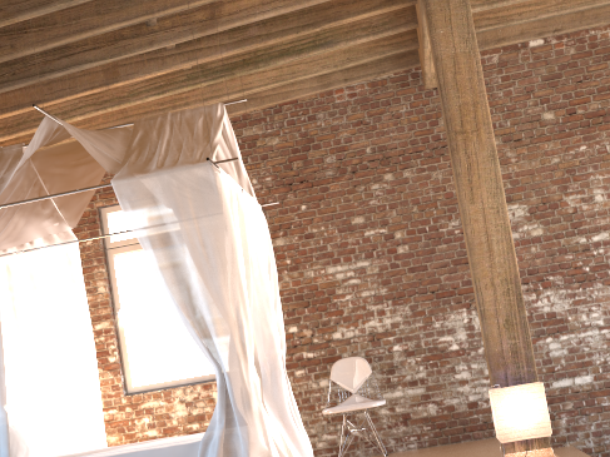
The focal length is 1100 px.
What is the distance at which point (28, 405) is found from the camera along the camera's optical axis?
844 centimetres

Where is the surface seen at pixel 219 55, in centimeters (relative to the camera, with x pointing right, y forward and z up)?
(-66, 848, 131)

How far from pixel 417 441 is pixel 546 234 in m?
2.12

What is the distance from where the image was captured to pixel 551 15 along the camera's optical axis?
9420mm

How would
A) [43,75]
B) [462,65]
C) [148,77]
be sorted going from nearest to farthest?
1. [462,65]
2. [43,75]
3. [148,77]

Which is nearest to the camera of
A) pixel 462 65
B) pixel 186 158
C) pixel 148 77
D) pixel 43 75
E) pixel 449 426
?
pixel 186 158

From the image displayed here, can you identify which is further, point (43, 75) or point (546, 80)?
point (546, 80)

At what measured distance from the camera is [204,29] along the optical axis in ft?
25.9

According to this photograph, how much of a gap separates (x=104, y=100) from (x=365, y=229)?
2595mm

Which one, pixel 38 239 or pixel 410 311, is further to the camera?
pixel 410 311

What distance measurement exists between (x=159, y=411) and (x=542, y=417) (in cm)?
433

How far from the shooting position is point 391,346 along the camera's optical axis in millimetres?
9852

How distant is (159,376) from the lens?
10.1 meters

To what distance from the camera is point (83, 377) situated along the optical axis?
8392mm

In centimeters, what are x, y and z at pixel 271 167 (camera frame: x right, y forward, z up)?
(-32, 1018, 56)

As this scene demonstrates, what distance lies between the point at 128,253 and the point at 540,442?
469cm

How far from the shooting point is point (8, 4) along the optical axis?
6.83 metres

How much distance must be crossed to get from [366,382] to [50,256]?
3.08 meters

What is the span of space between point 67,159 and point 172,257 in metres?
1.70

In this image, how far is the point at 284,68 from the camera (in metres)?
9.61

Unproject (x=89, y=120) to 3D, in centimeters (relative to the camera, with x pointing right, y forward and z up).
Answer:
(-191, 976, 95)

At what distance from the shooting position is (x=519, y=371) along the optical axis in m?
7.13

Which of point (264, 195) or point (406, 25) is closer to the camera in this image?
point (406, 25)
